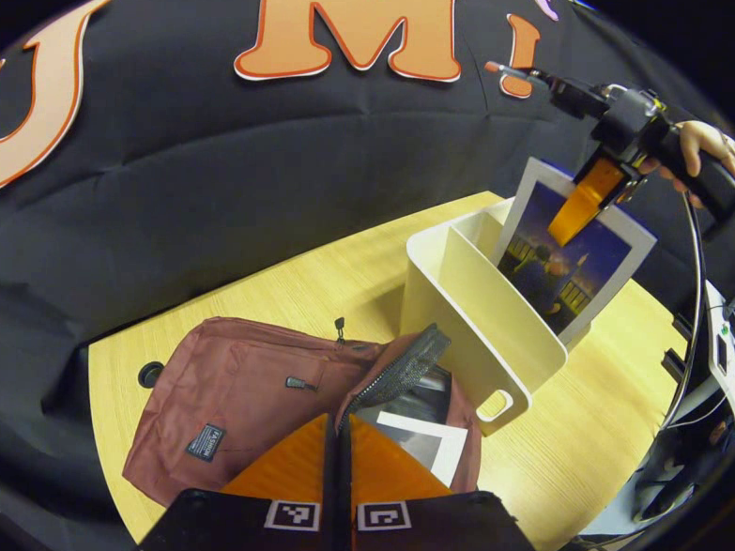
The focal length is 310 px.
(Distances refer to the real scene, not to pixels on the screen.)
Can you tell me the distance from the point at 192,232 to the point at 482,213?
1.437 ft

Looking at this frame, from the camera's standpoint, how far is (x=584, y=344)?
1.485 feet

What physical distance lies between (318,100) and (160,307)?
47.1cm

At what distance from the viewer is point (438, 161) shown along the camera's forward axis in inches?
24.39

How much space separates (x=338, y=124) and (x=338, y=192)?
0.484ft

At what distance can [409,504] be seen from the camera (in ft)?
0.199

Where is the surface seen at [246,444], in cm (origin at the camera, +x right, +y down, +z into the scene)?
(-13.5, 22.1, 27.4)

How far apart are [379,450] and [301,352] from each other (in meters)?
0.284

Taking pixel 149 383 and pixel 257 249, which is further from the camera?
pixel 257 249

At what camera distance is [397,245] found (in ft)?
2.150

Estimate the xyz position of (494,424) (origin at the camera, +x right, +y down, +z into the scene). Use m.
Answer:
(0.167, 0.204, 0.309)

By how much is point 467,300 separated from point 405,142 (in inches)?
13.51

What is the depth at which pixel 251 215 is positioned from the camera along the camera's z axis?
0.438 metres

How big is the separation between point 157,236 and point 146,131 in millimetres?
179

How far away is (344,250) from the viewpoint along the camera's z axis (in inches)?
24.85

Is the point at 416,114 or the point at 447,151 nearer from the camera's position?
the point at 416,114

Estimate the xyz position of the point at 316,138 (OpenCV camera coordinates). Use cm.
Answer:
(-6.8, -23.3, 40.1)

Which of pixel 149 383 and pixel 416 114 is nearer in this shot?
pixel 149 383

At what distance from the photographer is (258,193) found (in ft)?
1.367

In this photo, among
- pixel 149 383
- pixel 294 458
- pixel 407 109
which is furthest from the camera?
pixel 407 109

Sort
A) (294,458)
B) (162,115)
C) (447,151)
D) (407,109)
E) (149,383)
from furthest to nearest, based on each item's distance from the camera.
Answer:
1. (447,151)
2. (407,109)
3. (149,383)
4. (162,115)
5. (294,458)

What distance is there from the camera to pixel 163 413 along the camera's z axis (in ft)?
0.859

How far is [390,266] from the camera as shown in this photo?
602 mm
